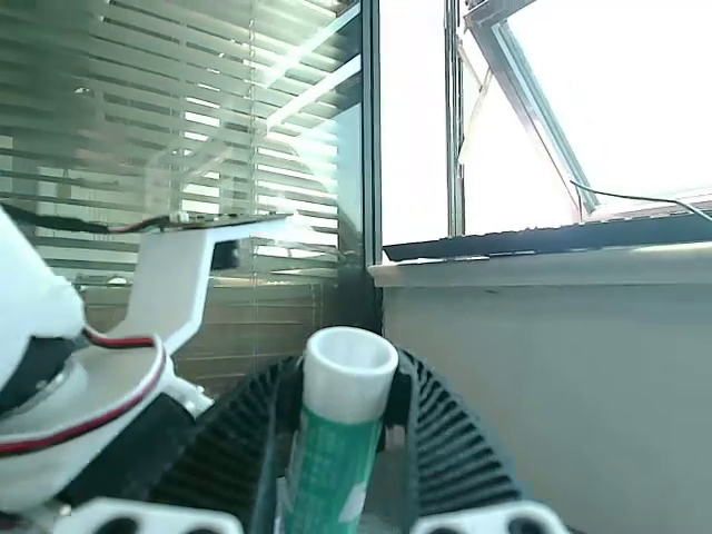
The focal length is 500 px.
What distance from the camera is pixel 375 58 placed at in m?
0.73

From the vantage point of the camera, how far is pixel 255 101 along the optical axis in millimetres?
672

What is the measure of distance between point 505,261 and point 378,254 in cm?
24.5

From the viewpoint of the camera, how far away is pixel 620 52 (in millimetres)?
769

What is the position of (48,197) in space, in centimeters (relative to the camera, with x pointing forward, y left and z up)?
(54.1, 34.4, 7.5)

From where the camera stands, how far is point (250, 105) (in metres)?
0.67

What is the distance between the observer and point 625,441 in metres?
0.44

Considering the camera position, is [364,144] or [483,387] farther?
[364,144]

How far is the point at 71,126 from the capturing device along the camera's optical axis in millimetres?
554

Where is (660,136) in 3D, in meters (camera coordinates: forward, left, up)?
(0.804, -0.467, 0.210)

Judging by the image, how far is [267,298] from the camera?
67.0 centimetres

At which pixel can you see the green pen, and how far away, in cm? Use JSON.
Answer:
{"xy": [328, 456], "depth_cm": 11.9}

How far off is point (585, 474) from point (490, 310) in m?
0.18

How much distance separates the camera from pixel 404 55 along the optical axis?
76.9 centimetres

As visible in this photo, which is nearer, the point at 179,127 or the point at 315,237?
the point at 179,127

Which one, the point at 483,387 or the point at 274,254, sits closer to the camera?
the point at 483,387

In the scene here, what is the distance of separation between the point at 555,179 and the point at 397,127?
0.38 metres

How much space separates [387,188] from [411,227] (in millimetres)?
73
